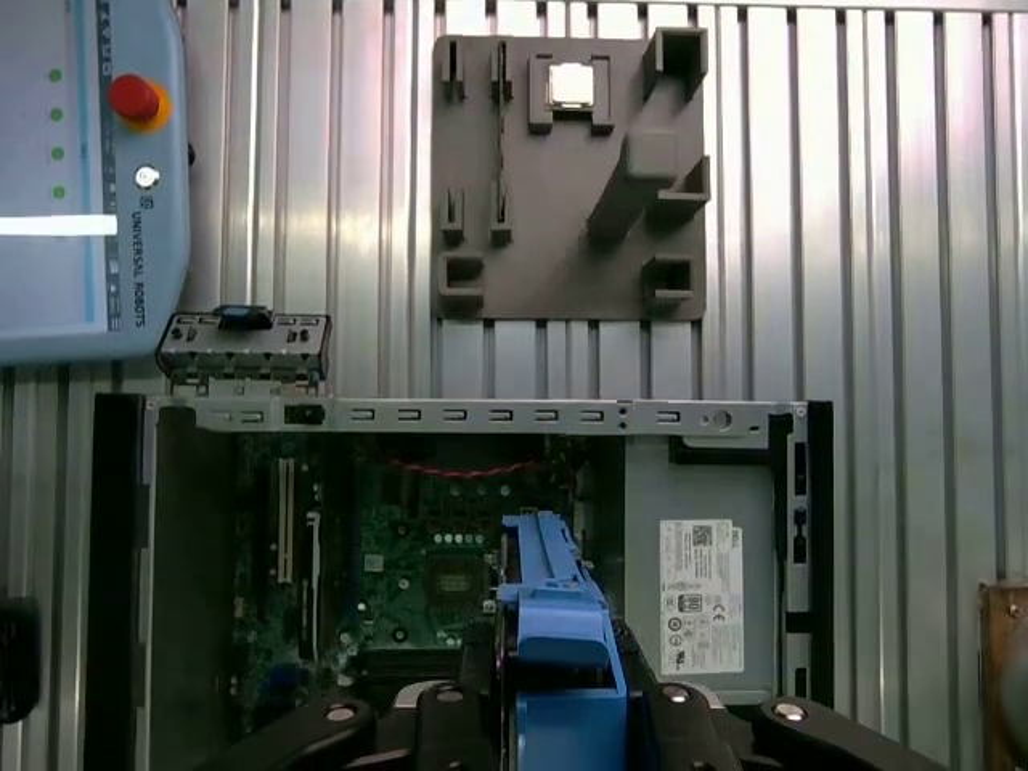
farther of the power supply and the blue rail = power supply
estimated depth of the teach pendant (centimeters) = 44.0
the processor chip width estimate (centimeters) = 3.2
